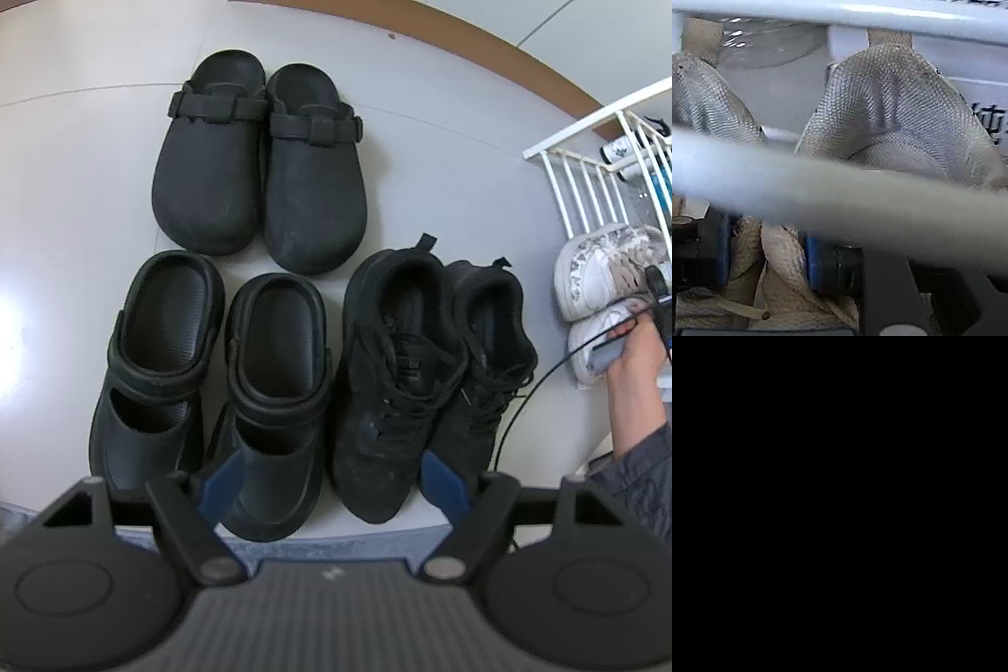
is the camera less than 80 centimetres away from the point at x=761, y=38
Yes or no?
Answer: Yes
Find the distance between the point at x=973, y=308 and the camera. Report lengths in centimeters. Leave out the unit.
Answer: 7.1
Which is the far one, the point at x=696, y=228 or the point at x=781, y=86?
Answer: point at x=781, y=86
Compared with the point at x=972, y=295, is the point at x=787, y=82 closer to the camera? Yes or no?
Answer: No
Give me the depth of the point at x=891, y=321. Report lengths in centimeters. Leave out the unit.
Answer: 6.7
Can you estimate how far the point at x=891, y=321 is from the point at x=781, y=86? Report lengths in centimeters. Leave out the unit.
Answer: 44.2
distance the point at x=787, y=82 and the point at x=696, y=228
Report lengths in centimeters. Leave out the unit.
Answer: 41.1
